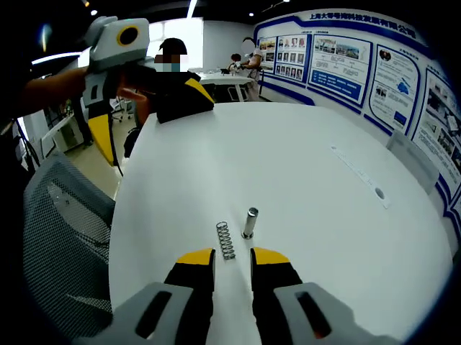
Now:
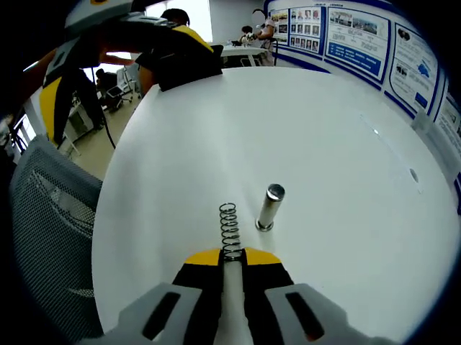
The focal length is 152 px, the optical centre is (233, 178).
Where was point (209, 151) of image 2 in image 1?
[207, 184]
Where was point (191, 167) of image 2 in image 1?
[194, 195]
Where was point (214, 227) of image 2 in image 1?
[213, 237]
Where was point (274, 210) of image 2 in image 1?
[252, 223]
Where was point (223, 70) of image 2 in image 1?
[214, 106]
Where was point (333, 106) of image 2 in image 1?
[306, 141]
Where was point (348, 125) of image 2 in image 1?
[317, 159]
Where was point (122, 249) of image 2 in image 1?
[141, 254]
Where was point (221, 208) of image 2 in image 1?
[217, 226]
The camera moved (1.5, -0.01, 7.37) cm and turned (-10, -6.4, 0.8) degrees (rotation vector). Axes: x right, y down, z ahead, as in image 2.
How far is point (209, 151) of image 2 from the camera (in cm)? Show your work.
Match in image 1: (207, 184)
Lens distortion: small
With the camera's turn undone = (207, 184) rotated by (10, 6.4, -0.8) degrees = (224, 158)
Disparity in x = 224 − 209 = 15 px
Pixels from centre = 224 − 233 = -9 px
Depth = (focal length × move right − pixels from centre × move ahead) / disparity = (152 × 1.5 − (-9) × 7.37) / 15 = (228 − (-66.33)) / 15 = 294.33 / 15 = 19.6 cm
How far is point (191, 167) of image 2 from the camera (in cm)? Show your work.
Match in image 1: (194, 195)
Lens distortion: small
With the camera's turn undone = (194, 195) rotated by (10, 6.4, -0.8) degrees = (212, 169)
Disparity in x = 212 − 191 = 21 px
Pixels from centre = 212 − 233 = -21 px
Depth = (focal length × move right − pixels from centre × move ahead) / disparity = (152 × 1.5 − (-21) × 7.37) / 21 = (228 − (-154.77)) / 21 = 382.77 / 21 = 18.2 cm
